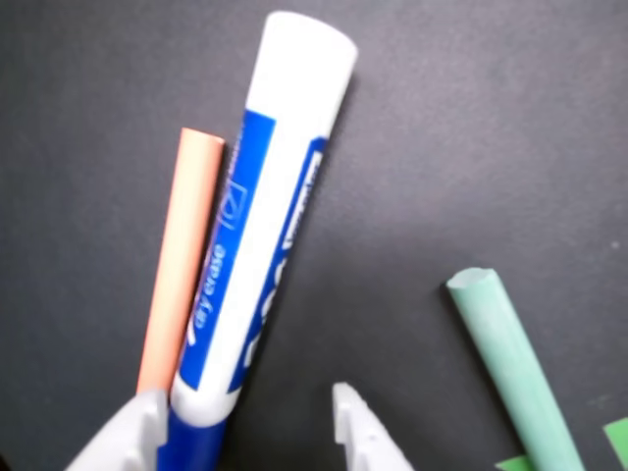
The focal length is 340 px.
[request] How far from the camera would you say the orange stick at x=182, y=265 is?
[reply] Close to 8.9 cm.
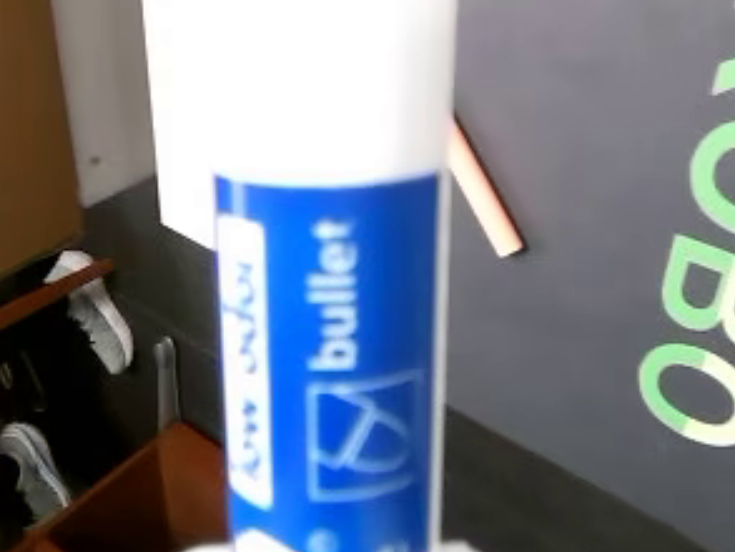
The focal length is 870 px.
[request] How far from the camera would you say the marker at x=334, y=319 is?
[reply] Close to 8.8 cm.
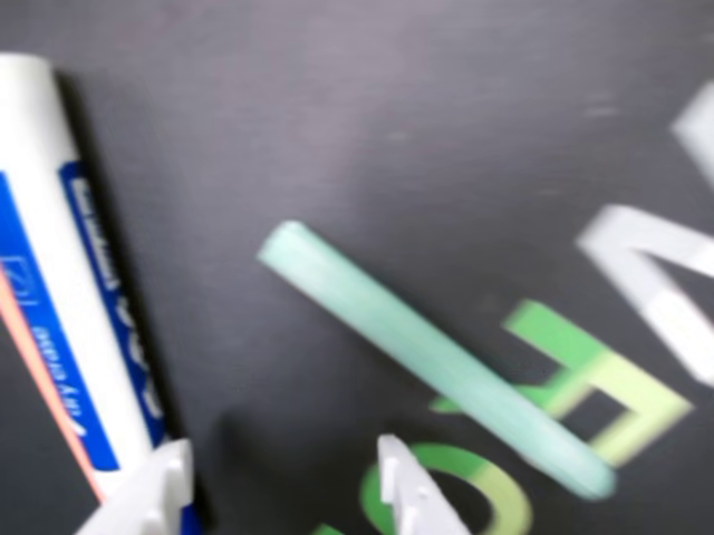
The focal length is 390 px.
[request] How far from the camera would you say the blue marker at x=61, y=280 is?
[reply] Close to 7.1 cm.
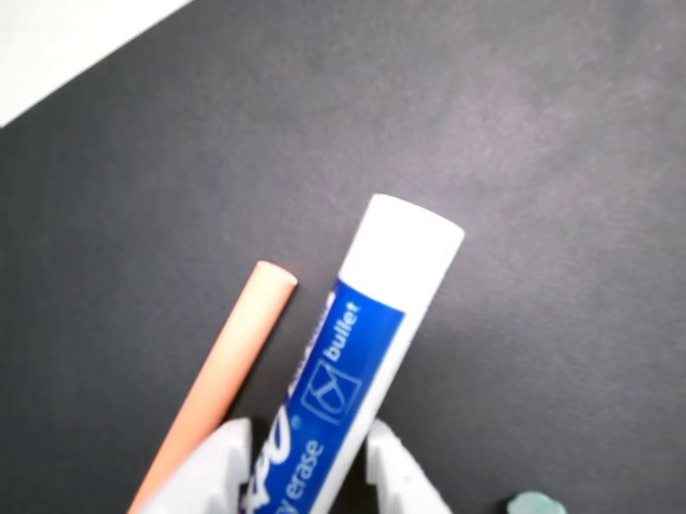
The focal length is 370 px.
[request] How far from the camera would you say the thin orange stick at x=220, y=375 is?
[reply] Close to 8.4 cm.
